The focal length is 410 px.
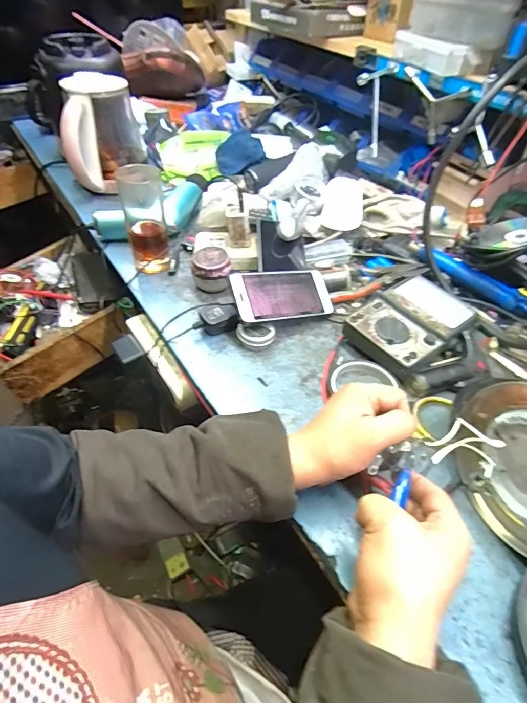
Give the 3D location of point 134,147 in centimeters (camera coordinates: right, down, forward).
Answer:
(-30.7, -48.6, 97.1)

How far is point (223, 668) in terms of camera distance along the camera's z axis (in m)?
0.38

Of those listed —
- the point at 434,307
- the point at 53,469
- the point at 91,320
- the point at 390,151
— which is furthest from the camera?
the point at 390,151

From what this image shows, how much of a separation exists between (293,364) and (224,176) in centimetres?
51.8

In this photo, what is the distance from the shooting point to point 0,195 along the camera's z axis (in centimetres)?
121.6

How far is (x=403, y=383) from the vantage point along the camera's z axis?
0.53 meters

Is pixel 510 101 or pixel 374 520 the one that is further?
pixel 510 101

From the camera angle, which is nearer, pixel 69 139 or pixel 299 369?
pixel 299 369

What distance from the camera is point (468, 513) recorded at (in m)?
0.41

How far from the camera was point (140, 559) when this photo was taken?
111.1 centimetres

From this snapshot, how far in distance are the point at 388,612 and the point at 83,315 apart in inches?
28.22

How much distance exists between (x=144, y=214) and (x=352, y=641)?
67.4 centimetres

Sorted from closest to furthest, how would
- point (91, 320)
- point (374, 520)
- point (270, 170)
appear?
point (374, 520)
point (91, 320)
point (270, 170)

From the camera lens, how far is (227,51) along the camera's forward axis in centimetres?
131.3

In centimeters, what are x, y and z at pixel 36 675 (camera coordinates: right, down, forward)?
(-12.1, 17.2, 21.7)

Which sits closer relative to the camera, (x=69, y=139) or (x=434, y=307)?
(x=434, y=307)

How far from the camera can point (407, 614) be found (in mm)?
270

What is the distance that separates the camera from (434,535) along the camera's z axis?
0.31m

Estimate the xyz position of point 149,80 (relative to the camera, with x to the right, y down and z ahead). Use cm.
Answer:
(-31.5, -75.0, 112.8)

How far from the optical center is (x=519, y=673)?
1.065 feet

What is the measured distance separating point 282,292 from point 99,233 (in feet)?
1.23

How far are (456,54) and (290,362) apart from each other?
0.54 metres

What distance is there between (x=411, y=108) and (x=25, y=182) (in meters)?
1.10
